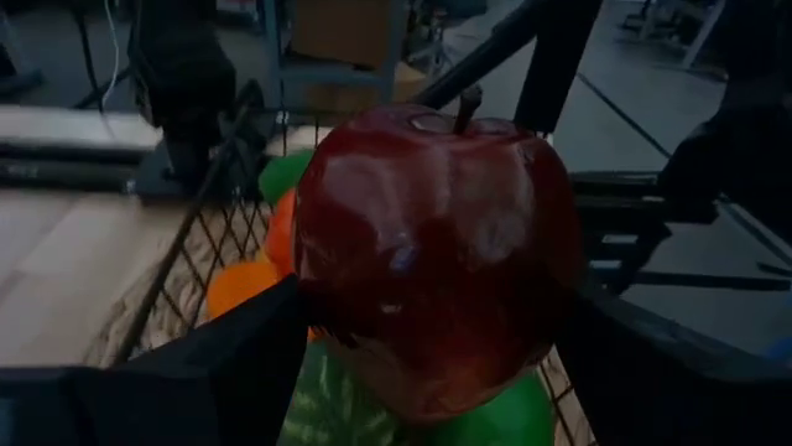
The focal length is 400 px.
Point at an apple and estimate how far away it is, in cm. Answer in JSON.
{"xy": [433, 253], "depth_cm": 7.7}
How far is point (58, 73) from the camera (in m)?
2.577
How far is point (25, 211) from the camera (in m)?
0.403
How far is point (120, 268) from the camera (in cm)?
35.9
